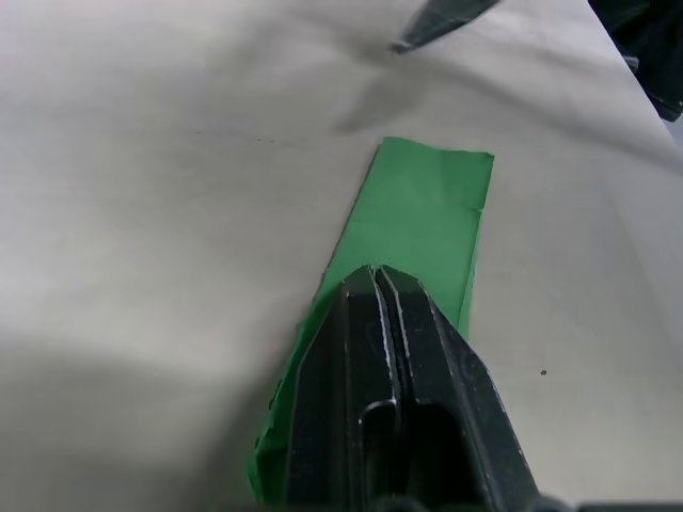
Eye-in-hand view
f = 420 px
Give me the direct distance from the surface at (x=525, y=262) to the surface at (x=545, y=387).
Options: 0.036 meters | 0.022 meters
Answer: 0.036 meters
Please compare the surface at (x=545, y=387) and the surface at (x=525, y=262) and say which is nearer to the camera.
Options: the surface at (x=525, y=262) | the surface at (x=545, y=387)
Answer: the surface at (x=545, y=387)
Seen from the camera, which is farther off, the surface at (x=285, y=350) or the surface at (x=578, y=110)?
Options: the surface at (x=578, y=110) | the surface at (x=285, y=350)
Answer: the surface at (x=578, y=110)
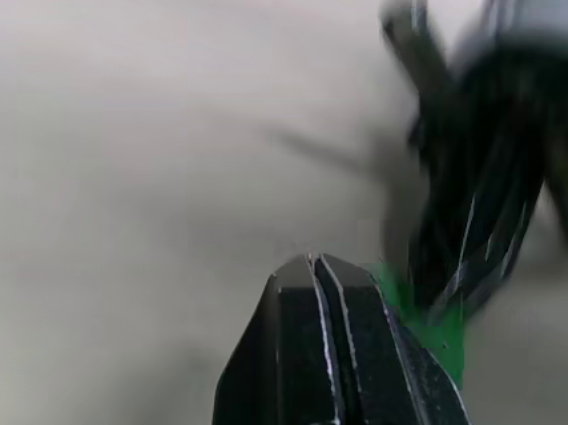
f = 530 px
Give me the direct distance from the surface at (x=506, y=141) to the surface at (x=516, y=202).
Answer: 0.021 meters
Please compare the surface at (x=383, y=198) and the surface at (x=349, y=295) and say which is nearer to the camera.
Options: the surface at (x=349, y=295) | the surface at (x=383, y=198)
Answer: the surface at (x=349, y=295)
